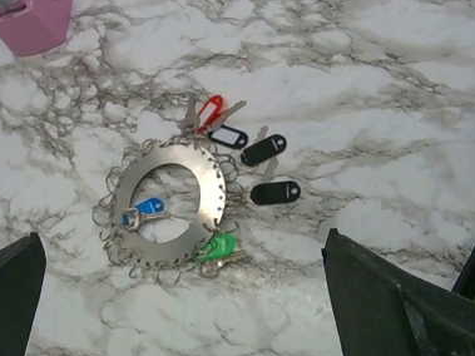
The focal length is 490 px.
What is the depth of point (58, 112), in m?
0.647
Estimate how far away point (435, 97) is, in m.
0.451
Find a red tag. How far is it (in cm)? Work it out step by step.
Pixel: (209, 112)
Edges: (195, 130), (222, 97)
Apparent size = sqrt((222 - 195)^2 + (130 - 97)^2) = 43 px
Actual size: about 4.7 cm
Distance from the camera = focal length * actual size / apparent size = 490 * 4.7 / 43 = 53.6 cm
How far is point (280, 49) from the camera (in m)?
0.543
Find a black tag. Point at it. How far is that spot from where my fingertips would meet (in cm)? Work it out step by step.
Where the fingertips would meet: at (183, 245), depth: about 14.9 cm
Black tag: at (260, 152), depth: about 49.8 cm
Ahead = object depth - fingertip depth = 49.8 - 14.9 = 34.9 cm
Right of the fingertips: about 6.3 cm
Down from the fingertips: about -4.8 cm
Straight-line distance = sqrt(ahead^2 + right^2 + down^2) = sqrt(34.9^2 + 6.3^2 + (-4.8)^2) = 35.8 cm
